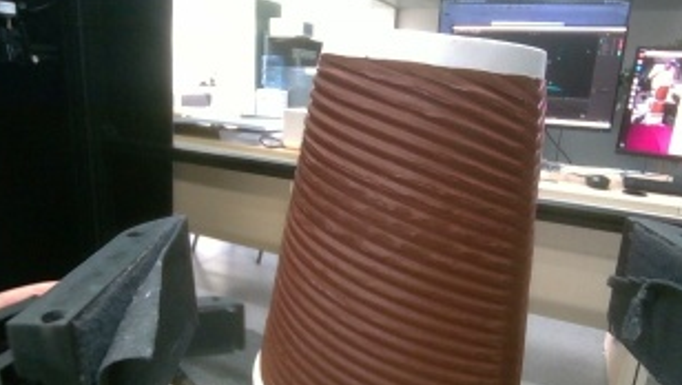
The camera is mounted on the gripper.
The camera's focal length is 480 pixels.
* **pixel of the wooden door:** No wooden door in this image.
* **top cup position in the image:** x=408, y=259
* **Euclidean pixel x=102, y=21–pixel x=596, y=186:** 1491 mm.
